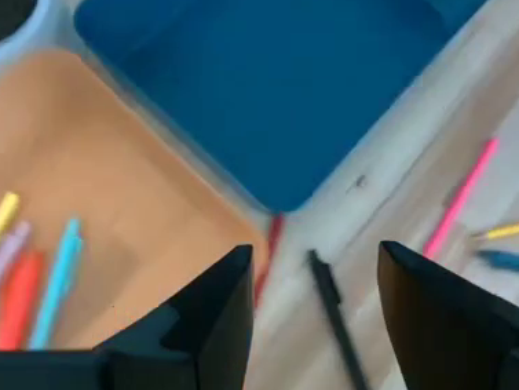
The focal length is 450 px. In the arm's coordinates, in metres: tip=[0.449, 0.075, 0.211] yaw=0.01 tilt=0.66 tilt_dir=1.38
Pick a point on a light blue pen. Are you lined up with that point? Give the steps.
Light blue pen: at (62, 279)
Where the gripper would land if lowered vertically: (242, 299)
Gap right in the picture ≈ -0.119 m
Gap up in the picture ≈ 0.011 m
Picture right, in the arm's axes = (cos(yaw), sin(yaw)) = (cos(0.01), sin(0.01)) = (1.000, 0.010)
Picture up, in the arm's axes = (-sin(yaw), cos(yaw)) = (-0.010, 1.000)
Move = gap right × picture right + gap up × picture up = -0.119 × (1.000, 0.010) + 0.011 × (-0.010, 1.000) = (-0.119, 0.010) m
New position = tip + move = (0.449, 0.075) + (-0.119, 0.010) = (0.330, 0.085) m
Length of the move = √((-0.119)² + 0.010²) = 0.119 m
Lined up (within 0.02 m)? 0.119 ≥ 0.02, so no
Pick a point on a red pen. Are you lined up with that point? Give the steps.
Red pen: at (22, 290)
Where the gripper would land if lowered vertically: (242, 299)
Gap right in the picture ≈ -0.143 m
Gap up in the picture ≈ 0.004 m
Picture right, in the arm's axes = (cos(yaw), sin(yaw)) = (cos(0.01), sin(0.01)) = (1.000, 0.010)
Picture up, in the arm's axes = (-sin(yaw), cos(yaw)) = (-0.010, 1.000)
Move = gap right × picture right + gap up × picture up = -0.143 × (1.000, 0.010) + 0.004 × (-0.010, 1.000) = (-0.143, 0.003) m
New position = tip + move = (0.449, 0.075) + (-0.143, 0.003) = (0.306, 0.078) m
Length of the move = √((-0.143)² + 0.003²) = 0.143 m
Lined up (within 0.02 m)? 0.143 ≥ 0.02, so no
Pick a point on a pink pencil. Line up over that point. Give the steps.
Pink pencil: at (441, 233)
Where the gripper would land if lowered vertically: (242, 299)
Gap right in the picture ≈ 0.148 m
Gap up in the picture ≈ 0.050 m
Picture right, in the arm's axes = (cos(yaw), sin(yaw)) = (cos(0.01), sin(0.01)) = (1.000, 0.010)
Picture up, in the arm's axes = (-sin(yaw), cos(yaw)) = (-0.010, 1.000)
Move = gap right × picture right + gap up × picture up = 0.148 × (1.000, 0.010) + 0.050 × (-0.010, 1.000) = (0.147, 0.051) m
New position = tip + move = (0.449, 0.075) + (0.147, 0.051) = (0.596, 0.126) m
Length of the move = √(0.147² + 0.051²) = 0.156 m
Lined up to begin with (within 0.02 m)? 0.156 ≥ 0.02, so no
